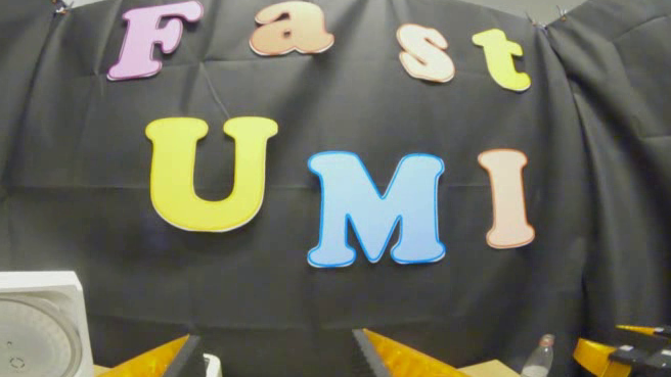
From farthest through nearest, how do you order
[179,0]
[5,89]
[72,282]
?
1. [179,0]
2. [5,89]
3. [72,282]

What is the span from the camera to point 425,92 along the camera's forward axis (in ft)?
3.07

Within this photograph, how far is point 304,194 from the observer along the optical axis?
84.3 centimetres

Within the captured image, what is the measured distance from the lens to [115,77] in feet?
2.63

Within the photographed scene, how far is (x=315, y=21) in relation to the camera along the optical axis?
92.8 cm

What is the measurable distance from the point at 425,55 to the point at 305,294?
0.90 meters

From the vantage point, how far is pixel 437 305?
2.740 feet

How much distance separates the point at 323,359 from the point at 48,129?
3.835 feet

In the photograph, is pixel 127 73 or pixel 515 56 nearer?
pixel 127 73

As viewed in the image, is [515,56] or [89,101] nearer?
[89,101]

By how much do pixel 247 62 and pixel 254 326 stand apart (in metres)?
0.85

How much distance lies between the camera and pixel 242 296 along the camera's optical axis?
78.3cm

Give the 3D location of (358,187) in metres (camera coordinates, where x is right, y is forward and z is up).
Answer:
(0.061, 0.859, 0.003)

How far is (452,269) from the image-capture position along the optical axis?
0.85 meters

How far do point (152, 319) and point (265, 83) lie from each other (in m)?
0.82

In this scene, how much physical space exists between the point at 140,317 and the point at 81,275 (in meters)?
0.23

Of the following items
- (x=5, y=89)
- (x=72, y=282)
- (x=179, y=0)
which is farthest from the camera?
(x=179, y=0)

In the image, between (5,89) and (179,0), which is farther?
(179,0)

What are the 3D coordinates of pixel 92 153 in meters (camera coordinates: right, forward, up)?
(-0.692, 0.747, 0.124)

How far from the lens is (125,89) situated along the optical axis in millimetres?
798

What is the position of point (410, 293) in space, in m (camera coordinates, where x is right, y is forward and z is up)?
(0.217, 0.843, -0.323)

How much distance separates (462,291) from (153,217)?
88.7cm

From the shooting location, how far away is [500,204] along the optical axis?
855 millimetres
